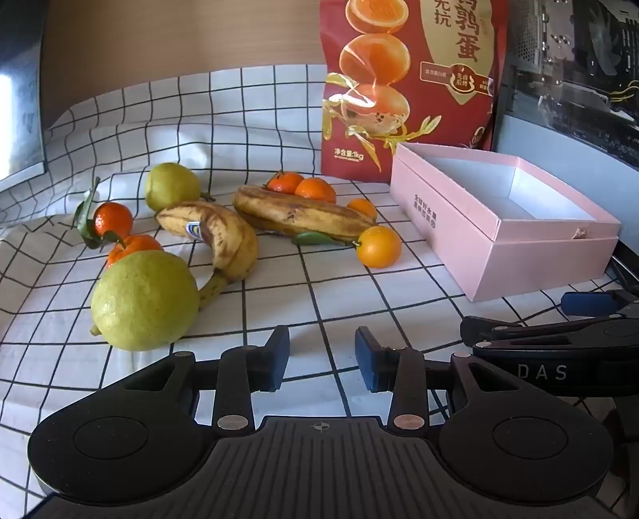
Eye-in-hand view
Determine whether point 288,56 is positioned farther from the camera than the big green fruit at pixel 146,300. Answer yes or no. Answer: yes
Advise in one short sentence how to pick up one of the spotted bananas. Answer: Grip it gently around the middle, since ripe bananas bruise easily.
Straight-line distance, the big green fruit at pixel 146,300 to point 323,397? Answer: 102mm
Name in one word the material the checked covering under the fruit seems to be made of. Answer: Fabric
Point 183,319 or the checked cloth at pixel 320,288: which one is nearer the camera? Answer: point 183,319
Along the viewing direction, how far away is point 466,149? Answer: 321mm
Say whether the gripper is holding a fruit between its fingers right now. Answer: No, it's empty.
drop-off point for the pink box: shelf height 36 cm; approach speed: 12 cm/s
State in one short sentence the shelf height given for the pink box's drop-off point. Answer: The shelf height for the pink box is 36 cm.
